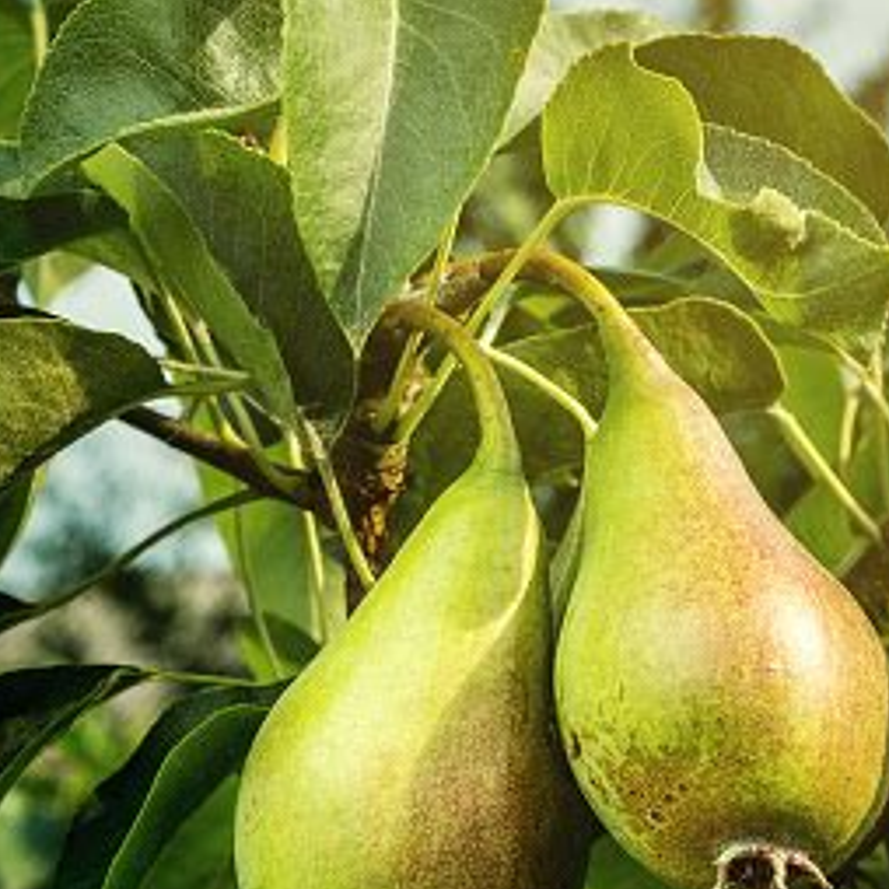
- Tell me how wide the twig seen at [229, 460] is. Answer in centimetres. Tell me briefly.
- Somewhere near 0.5 cm.
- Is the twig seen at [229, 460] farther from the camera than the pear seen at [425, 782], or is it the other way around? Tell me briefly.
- The twig is farther.
